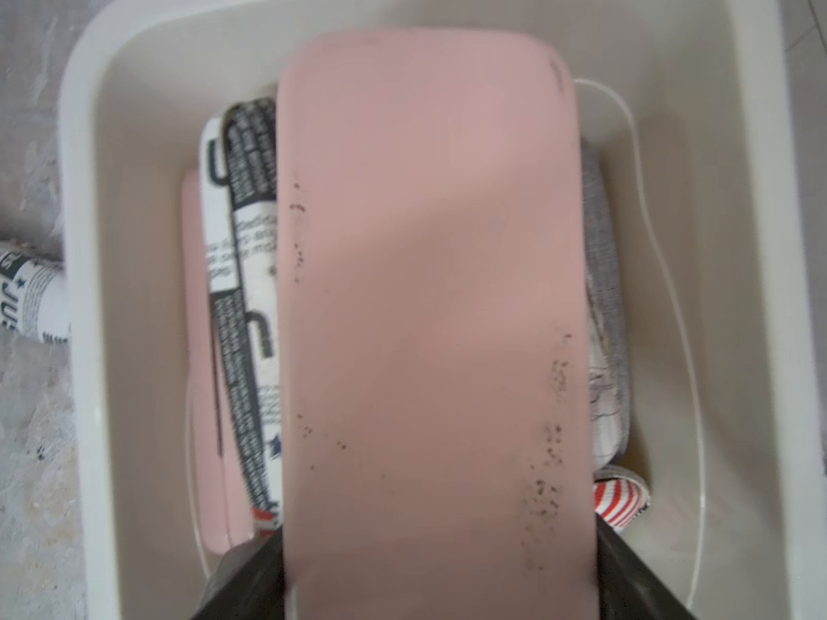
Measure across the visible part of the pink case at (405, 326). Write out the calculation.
Physical size ~ 7.4 cm
Endpoints: (279, 329), (586, 322)
Apparent size = sqrt((586 - 279)**2 + (329 - 322)**2) = 307 px
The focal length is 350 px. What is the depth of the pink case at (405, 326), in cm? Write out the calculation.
Depth = focal length * physical size / apparent size = 350 * 7.4 / 307 = 8.4 cm
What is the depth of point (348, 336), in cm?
8.2
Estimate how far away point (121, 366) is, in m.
0.120
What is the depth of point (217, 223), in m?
0.122
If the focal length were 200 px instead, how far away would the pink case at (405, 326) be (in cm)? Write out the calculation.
Depth = focal length * physical size / apparent size = 200 * 7.4 / 307 = 4.8 cm
